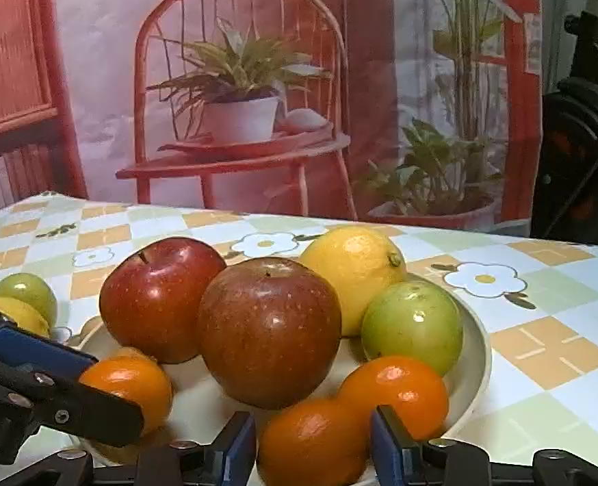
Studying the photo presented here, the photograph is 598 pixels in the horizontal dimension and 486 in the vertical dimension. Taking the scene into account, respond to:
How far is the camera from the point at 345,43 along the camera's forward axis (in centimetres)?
95.2

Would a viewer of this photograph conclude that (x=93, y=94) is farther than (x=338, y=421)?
Yes

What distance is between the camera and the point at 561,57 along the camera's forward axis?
1131 millimetres

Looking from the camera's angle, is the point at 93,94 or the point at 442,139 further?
the point at 442,139

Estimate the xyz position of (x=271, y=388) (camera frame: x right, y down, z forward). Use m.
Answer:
(-0.011, 0.056, 0.192)

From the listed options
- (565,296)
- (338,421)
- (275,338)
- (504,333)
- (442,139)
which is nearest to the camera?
(338,421)

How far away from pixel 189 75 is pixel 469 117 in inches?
23.87

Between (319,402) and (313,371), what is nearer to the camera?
(319,402)

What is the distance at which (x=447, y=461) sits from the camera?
0.087 meters

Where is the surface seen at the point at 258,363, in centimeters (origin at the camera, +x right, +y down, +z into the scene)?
(-1.5, 4.5, 18.8)

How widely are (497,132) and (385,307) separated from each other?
1.027 metres

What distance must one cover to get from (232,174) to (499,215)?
65.6 cm

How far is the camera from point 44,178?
86.8 cm

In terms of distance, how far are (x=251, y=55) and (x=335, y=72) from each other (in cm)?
17.0

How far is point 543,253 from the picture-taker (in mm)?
361

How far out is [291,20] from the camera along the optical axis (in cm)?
90.8

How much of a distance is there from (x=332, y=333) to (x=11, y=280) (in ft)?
0.681

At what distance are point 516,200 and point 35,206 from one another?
105.5 cm

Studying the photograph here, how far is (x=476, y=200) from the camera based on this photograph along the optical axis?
1.154 meters

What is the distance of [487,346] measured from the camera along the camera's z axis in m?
0.204

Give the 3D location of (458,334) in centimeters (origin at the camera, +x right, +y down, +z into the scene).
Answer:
(6.8, 3.8, 20.8)

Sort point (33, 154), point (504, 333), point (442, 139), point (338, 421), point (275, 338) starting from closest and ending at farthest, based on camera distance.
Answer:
point (338, 421), point (275, 338), point (504, 333), point (33, 154), point (442, 139)

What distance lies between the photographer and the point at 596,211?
3.590 ft
